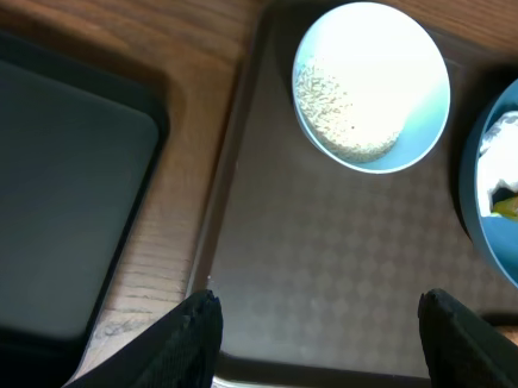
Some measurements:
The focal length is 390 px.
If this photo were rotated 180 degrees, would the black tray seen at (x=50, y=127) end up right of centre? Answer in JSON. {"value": "yes"}
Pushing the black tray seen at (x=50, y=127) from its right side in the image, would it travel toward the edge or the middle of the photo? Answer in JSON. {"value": "the edge"}
